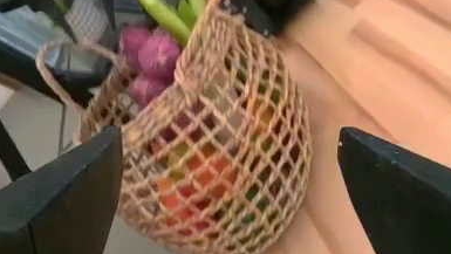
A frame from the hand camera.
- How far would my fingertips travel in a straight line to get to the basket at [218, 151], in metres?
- Approximately 0.304 metres.
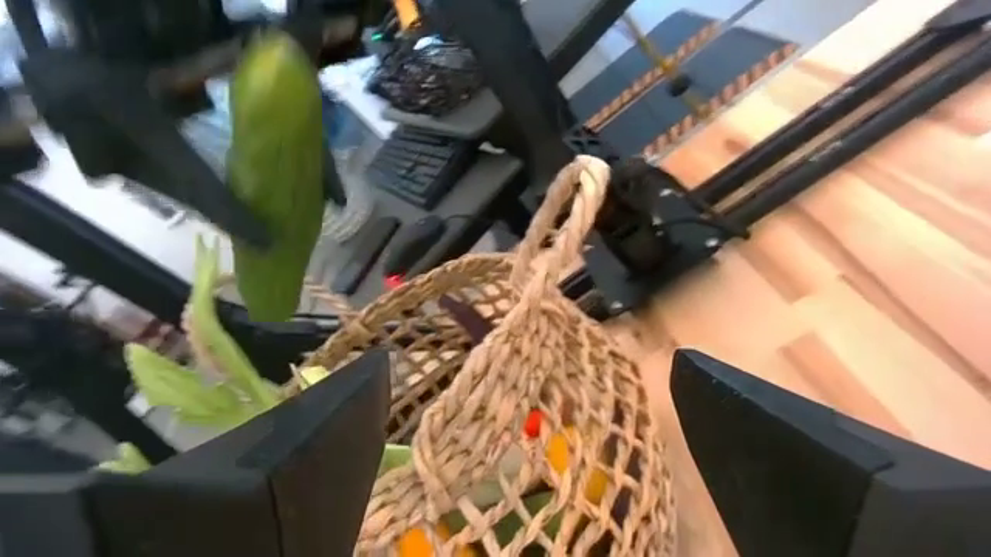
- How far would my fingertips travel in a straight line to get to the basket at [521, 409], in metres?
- Approximately 0.177 metres.
